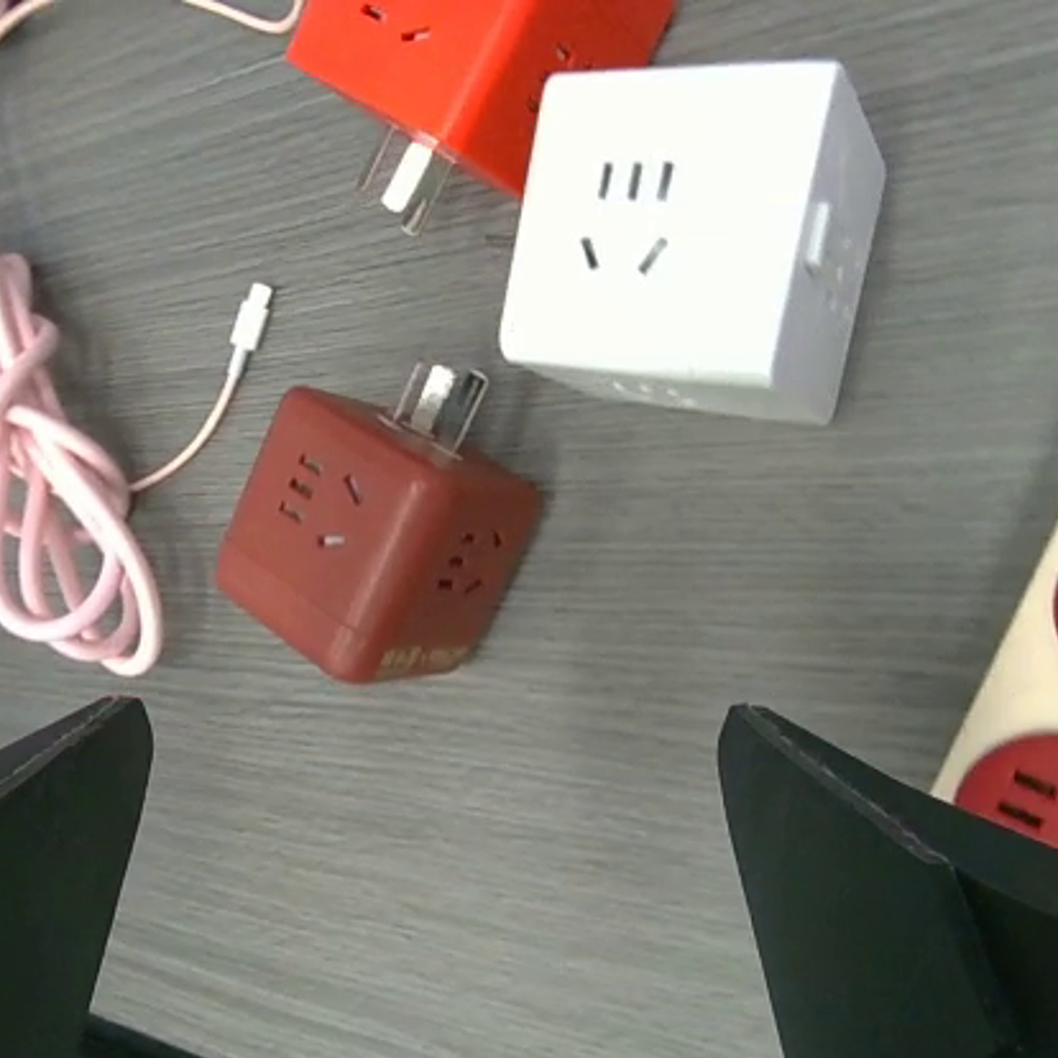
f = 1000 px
**Question:** Determine the physical width of the red plug at (376, 537). Measure in centimeters. Digits only.
**Answer:** 7.1

